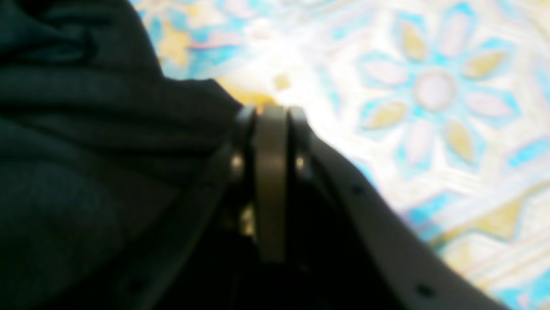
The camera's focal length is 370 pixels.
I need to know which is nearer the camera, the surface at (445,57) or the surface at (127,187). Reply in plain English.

Pretty sure it's the surface at (127,187).

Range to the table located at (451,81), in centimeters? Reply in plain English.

The camera is 14.9 cm from the table located at (451,81).

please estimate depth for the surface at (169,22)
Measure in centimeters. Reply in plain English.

Estimated at 16.0 cm.

